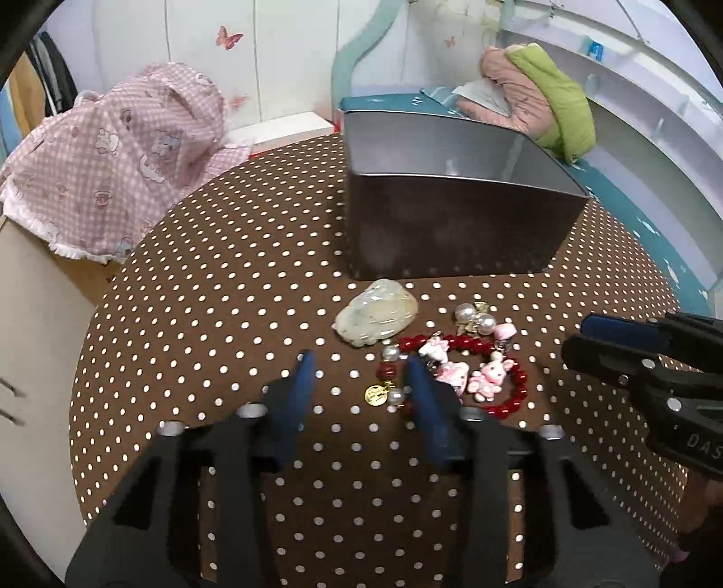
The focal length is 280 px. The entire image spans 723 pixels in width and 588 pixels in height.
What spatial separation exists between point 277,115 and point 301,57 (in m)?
0.332

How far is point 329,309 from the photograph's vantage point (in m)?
0.147

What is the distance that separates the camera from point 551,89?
75.7 centimetres

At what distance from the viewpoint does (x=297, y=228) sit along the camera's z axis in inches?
7.27

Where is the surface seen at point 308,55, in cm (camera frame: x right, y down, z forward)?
(-25.6, -112.7, 95.1)

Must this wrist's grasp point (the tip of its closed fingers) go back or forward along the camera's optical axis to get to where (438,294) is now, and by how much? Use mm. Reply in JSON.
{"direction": "forward", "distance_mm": 25}

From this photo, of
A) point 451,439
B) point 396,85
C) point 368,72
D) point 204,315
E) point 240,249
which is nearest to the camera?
point 451,439

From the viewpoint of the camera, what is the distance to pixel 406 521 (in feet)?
0.278

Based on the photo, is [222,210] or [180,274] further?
[222,210]

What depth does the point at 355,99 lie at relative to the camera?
1.183m

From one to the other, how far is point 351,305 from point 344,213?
0.085m

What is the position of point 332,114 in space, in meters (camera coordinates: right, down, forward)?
(-0.157, -0.950, 1.269)

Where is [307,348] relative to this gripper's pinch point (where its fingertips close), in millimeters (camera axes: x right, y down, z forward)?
(-27, -7, 2)

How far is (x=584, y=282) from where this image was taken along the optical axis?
0.546 ft

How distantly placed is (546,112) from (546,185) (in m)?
1.164

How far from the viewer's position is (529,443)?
0.208 ft

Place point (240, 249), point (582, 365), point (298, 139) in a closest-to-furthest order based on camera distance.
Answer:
point (582, 365) < point (240, 249) < point (298, 139)

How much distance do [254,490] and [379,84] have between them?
165.9 cm

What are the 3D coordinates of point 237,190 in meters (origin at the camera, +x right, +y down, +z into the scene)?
(-0.109, -0.088, 0.215)

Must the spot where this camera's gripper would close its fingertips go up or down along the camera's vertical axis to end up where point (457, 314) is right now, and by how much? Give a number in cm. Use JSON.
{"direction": "up", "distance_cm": 2.2}

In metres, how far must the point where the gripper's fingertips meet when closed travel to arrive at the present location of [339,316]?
0.025

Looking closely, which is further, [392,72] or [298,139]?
[392,72]

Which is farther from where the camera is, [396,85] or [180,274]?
[396,85]

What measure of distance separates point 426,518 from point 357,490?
0.033 meters

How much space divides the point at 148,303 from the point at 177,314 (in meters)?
0.030

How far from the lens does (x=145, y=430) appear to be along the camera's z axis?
0.097m

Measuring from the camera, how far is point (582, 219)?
21.8 centimetres
